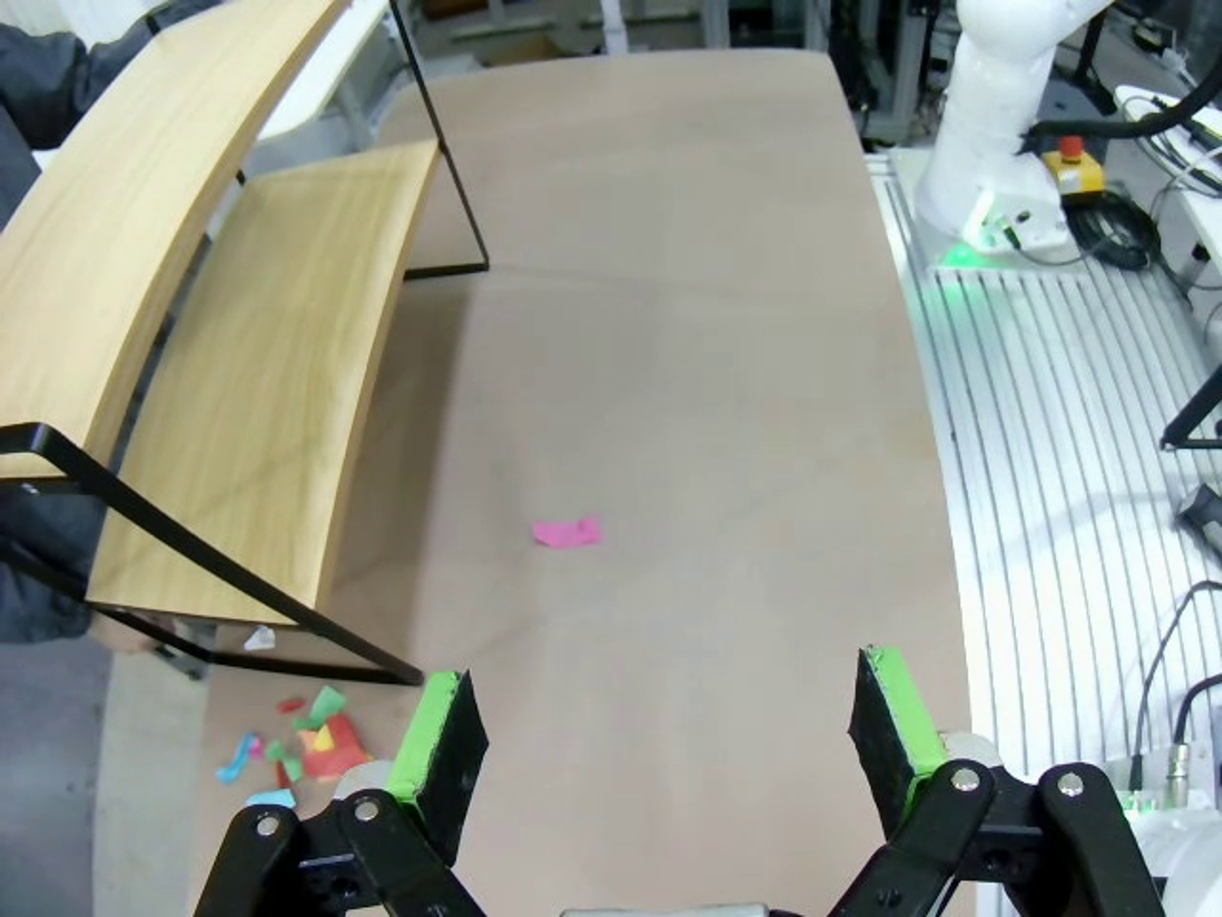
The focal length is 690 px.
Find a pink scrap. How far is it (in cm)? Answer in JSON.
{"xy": [566, 532], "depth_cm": 52.4}
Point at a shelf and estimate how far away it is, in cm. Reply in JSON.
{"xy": [210, 325], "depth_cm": 45.5}
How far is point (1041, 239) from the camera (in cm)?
75.0
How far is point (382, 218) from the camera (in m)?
0.479
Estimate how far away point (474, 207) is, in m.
0.712
